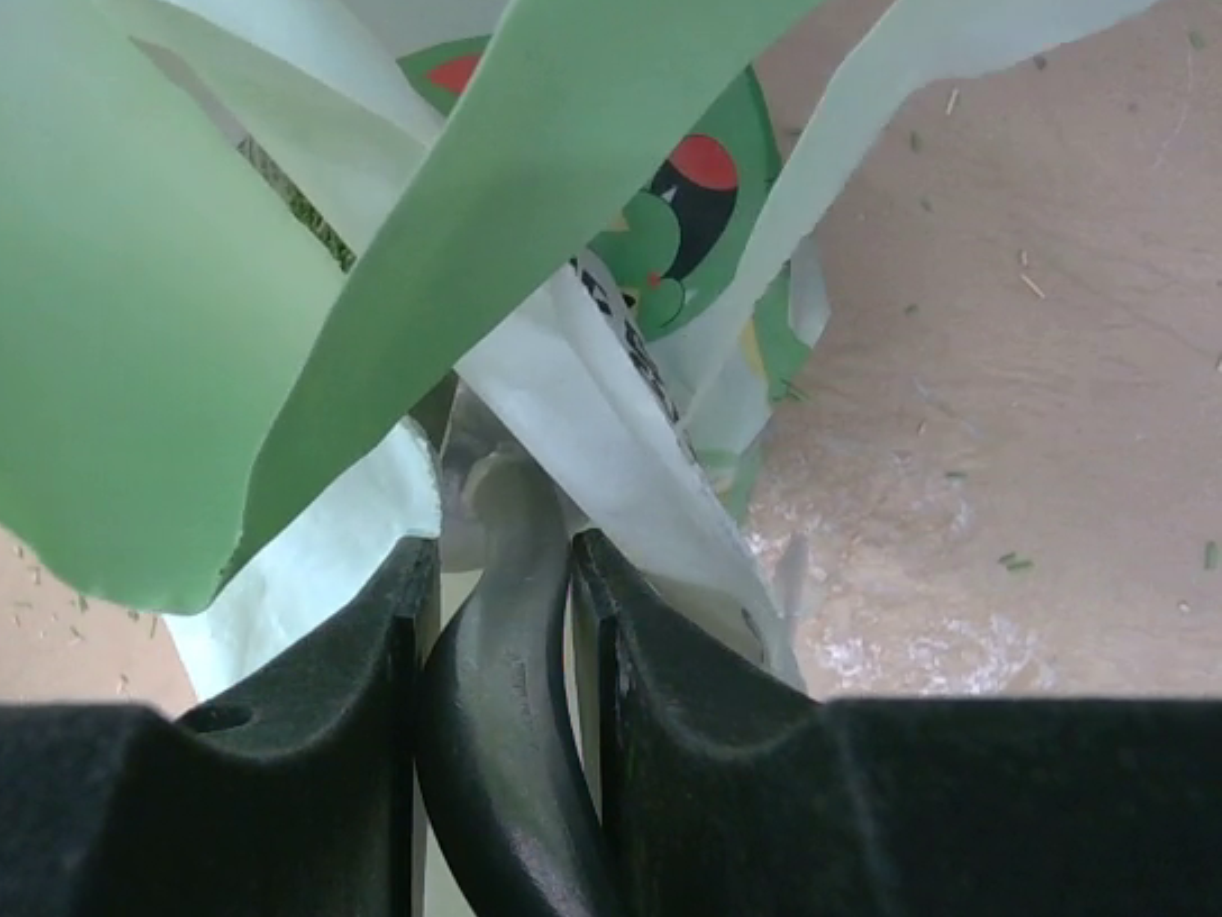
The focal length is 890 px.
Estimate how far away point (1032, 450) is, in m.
0.265
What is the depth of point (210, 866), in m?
0.045
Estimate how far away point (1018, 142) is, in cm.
25.1
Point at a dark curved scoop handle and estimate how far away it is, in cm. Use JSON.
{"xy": [508, 731], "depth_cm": 9.6}
